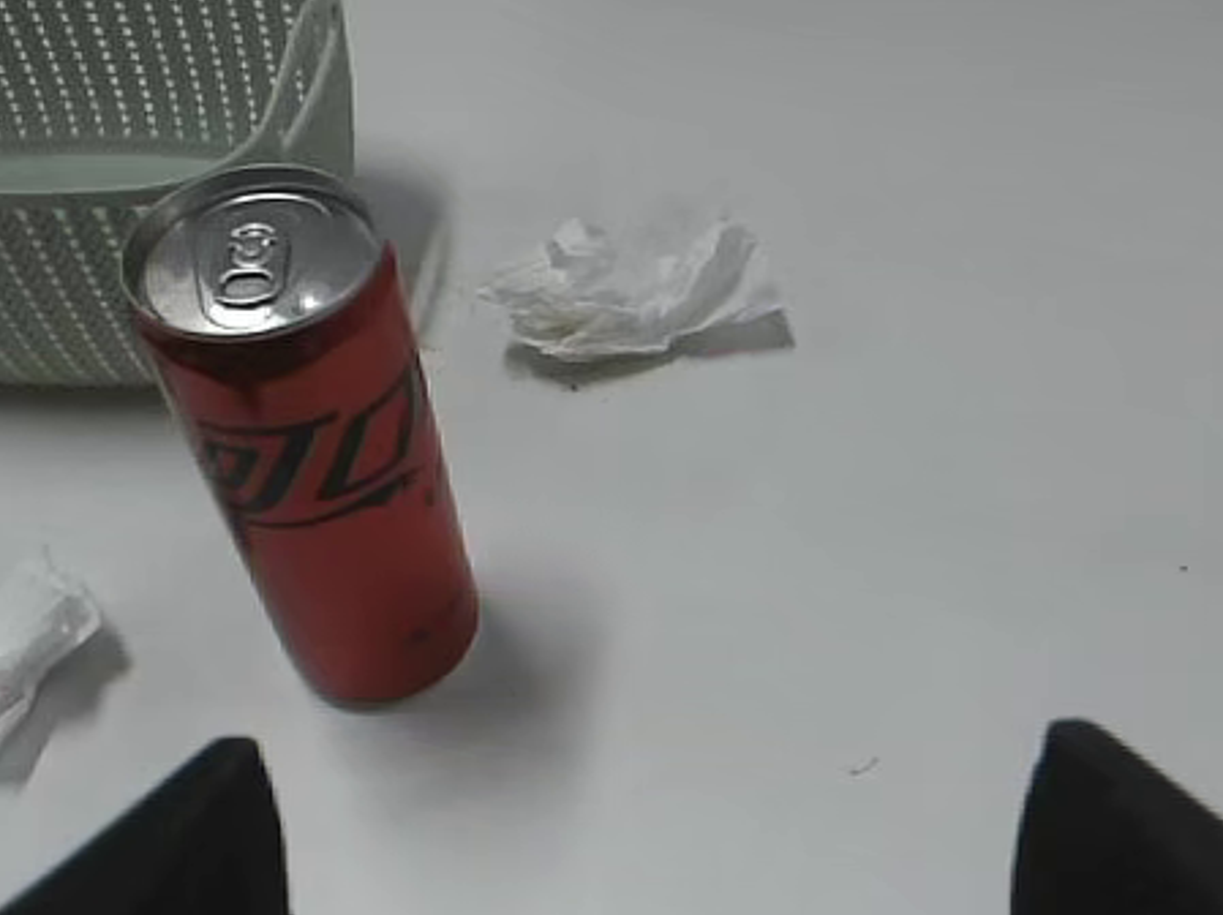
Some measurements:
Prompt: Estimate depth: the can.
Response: roughly 281 millimetres

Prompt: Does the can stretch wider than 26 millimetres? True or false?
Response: true

